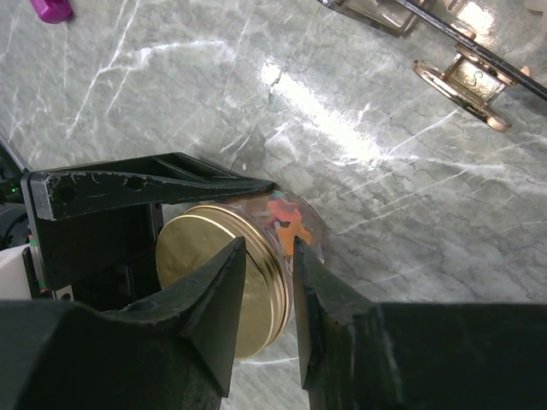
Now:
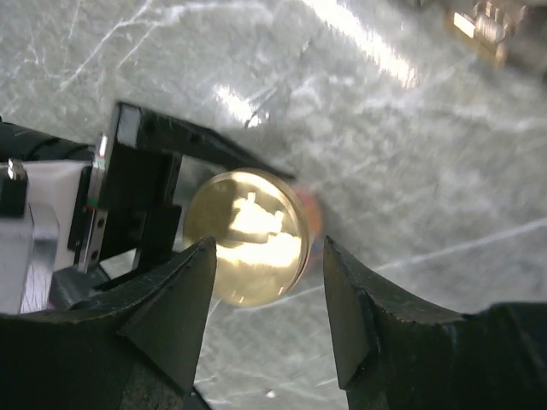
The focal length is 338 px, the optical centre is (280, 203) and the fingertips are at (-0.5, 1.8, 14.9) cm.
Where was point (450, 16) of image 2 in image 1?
[418, 71]
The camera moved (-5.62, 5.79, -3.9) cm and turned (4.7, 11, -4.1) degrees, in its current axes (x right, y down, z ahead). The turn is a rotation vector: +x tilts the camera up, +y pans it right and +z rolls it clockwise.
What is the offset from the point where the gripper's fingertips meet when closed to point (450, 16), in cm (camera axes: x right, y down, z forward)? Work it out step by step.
In image 1: (418, 71)
Lens distortion: small
Without the rotation = (418, 71) rotated by (-4.7, -11, 4.1) degrees = (352, 116)
Parallax in y = 116 − 16 = 100 px
Pixels from centre = 116 − 203 = -87 px
Depth = (focal length × move down − pixels from centre × move ahead) ÷ parallax = (338 × 5.79 − (-87) × (-3.9)) ÷ 100 = (1957.02 − 339.3) ÷ 100 = 1617.72 ÷ 100 = 16.2 cm
Right of the camera ≈ 8.3 cm
Down from the camera ≈ -9.1 cm
Offset = (right, down, depth) − fingertips = (8.3, -9.1, 16.2) − (-0.5, 1.8, 14.9) = (8.8, -10.9, 1.3) cm
Between the fingers? no
